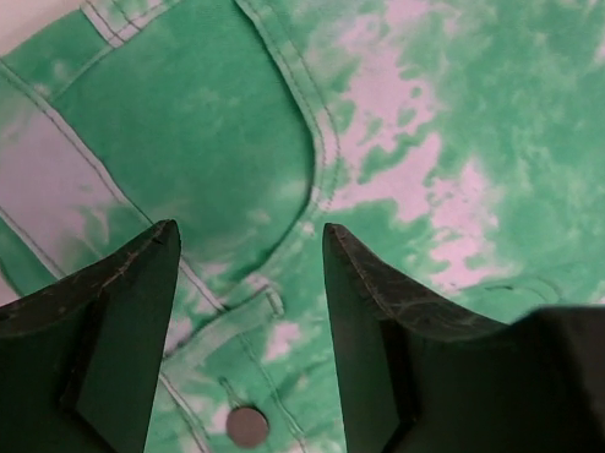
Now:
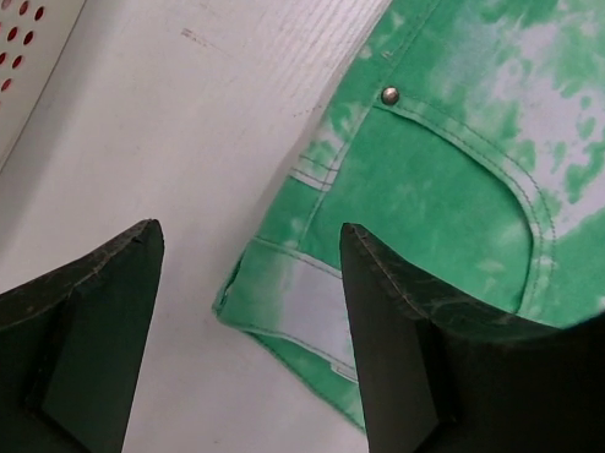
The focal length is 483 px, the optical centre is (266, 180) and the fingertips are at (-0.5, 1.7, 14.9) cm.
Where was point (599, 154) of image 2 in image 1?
[404, 147]
